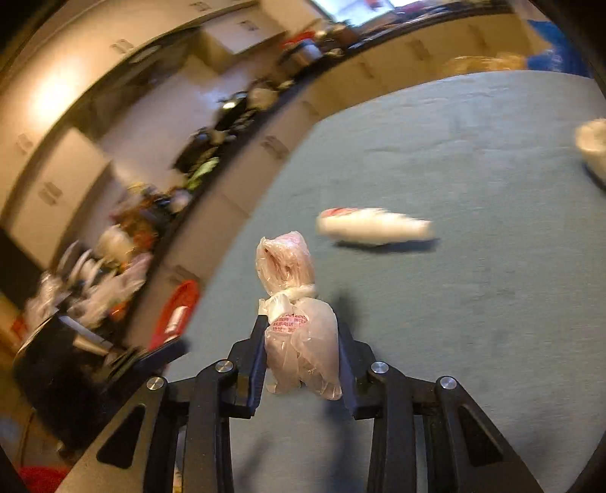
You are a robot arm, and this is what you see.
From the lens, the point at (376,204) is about twenty-two centimetres away.
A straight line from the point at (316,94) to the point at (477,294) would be one hundred sixty-one centimetres long.
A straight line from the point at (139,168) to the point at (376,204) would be one hundred fifty centimetres long.
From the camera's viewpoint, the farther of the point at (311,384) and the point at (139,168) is the point at (139,168).
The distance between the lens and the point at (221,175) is ninety-six centimetres.
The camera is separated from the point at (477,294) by eleven centimetres.
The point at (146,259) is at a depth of eighty-four centimetres.
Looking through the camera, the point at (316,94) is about one hundred twenty-six centimetres away.
